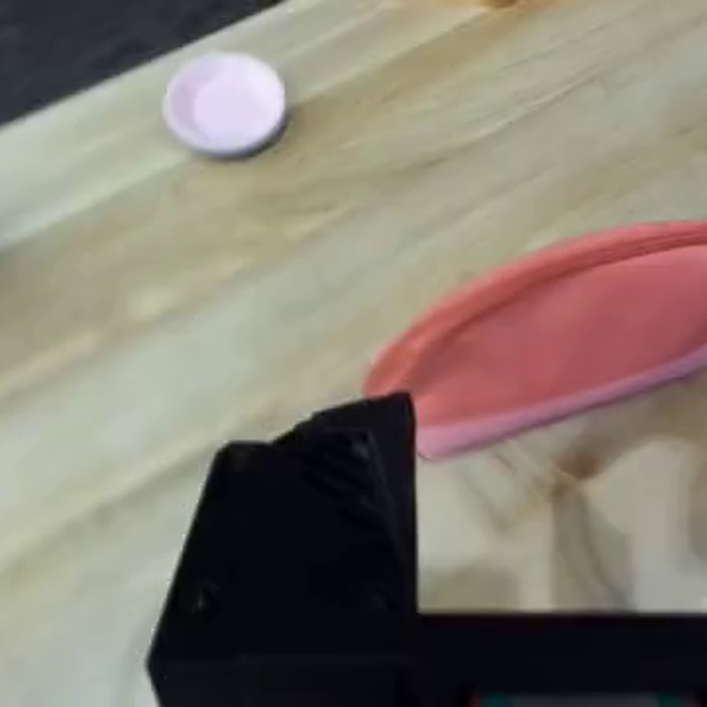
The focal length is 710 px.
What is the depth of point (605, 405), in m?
0.432
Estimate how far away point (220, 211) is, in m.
0.466
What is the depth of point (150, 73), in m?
0.501
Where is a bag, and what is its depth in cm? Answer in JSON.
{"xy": [599, 317], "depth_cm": 37.2}
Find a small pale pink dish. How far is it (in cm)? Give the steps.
Pixel: (224, 95)
Opposite edges: (163, 106), (285, 106)
Apparent span = 285 - 163 = 122 px
True span ≈ 8.0 cm
Distance = focal length * true span / apparent span = 710 * 8.0 / 122 = 46.6 cm
